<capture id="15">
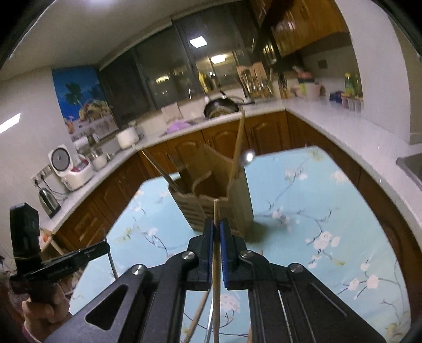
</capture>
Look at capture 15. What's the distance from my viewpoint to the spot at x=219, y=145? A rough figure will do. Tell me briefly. 135 cm from the camera.
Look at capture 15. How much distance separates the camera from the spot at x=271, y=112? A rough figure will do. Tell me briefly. 113 cm.
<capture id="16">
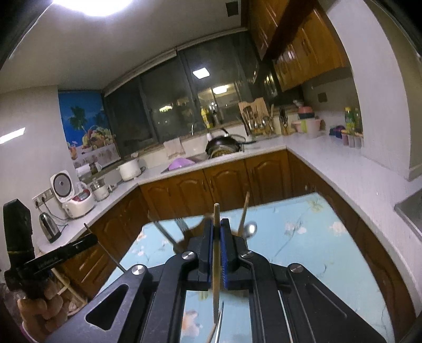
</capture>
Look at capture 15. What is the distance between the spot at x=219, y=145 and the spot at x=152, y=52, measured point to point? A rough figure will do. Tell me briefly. Just about 160 cm.
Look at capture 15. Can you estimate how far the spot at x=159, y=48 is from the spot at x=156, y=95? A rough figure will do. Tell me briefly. Somewhere around 66 cm.
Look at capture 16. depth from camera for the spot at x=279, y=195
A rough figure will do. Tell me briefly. About 135 cm.
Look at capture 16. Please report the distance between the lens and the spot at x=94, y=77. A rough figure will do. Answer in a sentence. Its depth is about 134 cm.
